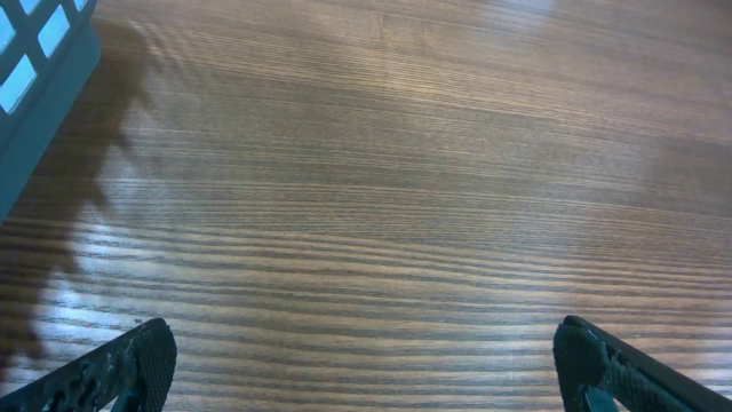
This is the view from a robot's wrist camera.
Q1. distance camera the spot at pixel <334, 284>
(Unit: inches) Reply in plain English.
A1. The range from the camera to the spot at pixel <334, 284> is 7.9 inches.

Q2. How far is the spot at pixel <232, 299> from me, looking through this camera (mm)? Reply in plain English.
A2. From the viewpoint of this photo, the spot at pixel <232, 299> is 186 millimeters away.

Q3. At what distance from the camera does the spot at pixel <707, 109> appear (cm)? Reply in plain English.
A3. The spot at pixel <707, 109> is at a depth of 37.6 centimeters.

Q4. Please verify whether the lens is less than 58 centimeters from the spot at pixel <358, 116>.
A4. Yes

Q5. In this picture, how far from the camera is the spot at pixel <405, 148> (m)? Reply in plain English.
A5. The camera sees the spot at pixel <405, 148> at a depth of 0.260 meters.

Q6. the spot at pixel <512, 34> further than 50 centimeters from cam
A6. No

